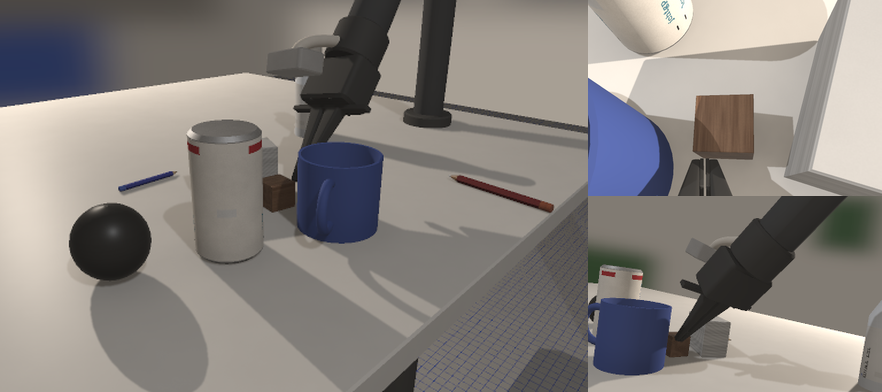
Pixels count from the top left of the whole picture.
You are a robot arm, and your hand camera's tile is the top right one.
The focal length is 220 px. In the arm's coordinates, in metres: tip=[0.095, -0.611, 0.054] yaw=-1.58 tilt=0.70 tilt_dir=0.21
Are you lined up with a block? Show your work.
Block: pixel (724, 126)
Going straight down, the gripper lands at: (712, 167)
Gap right in the image ≈ 0.012 m
Gap up in the image ≈ 0.018 m
Image right, in the arm's axes = (cos(yaw), sin(yaw)) = (cos(-1.58), sin(-1.58)) = (-0.009, -1.000)
Image up, in the arm's axes = (-sin(yaw), cos(yaw)) = (1.000, -0.009)
Move = gap right * image right + gap up * image up = 0.012 * (-0.009, -1.000) + 0.018 * (1.000, -0.009) = (0.018, -0.012) m
Target = tip + move = (0.095, -0.611) + (0.018, -0.012) = (0.113, -0.623) m
Distance to move = sqrt(0.018^2 + (-0.012)^2) = 0.022 m
Lined up (within 0.02 m)? 0.022 >= 0.02, so no
